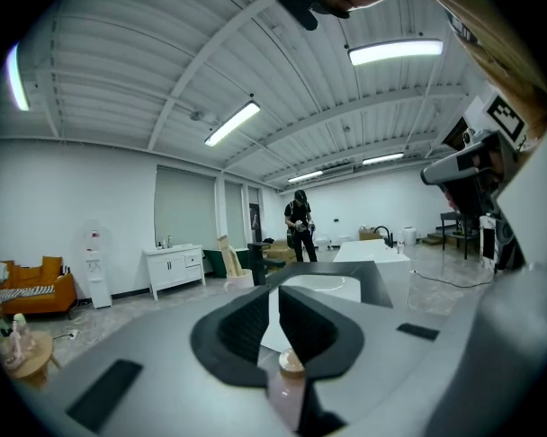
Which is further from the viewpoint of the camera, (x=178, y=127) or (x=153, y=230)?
(x=153, y=230)

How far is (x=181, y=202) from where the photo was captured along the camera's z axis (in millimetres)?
2643

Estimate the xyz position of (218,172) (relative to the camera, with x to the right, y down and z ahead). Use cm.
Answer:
(-148.5, -125.5, 340.4)

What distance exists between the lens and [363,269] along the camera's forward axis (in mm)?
531

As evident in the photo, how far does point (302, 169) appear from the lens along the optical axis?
3823 mm

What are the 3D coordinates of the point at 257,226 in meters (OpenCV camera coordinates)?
(-0.542, 0.263, 4.630)

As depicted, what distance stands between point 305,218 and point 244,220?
227.7 cm

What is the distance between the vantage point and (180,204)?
103.21 inches

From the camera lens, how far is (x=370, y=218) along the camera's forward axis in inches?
156.19

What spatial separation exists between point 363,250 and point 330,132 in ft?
7.711

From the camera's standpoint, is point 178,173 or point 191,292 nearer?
point 191,292

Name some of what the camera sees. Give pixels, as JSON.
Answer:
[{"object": "bottle", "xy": [288, 392]}]

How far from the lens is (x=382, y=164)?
350.8cm

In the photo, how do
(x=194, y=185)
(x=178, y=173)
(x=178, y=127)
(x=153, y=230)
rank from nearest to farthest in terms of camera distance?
1. (x=178, y=127)
2. (x=153, y=230)
3. (x=178, y=173)
4. (x=194, y=185)

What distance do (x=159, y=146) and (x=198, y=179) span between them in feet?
3.904

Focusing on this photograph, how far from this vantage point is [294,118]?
2.064 meters

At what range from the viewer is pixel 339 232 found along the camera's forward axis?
442.8 cm

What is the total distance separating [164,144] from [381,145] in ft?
16.045
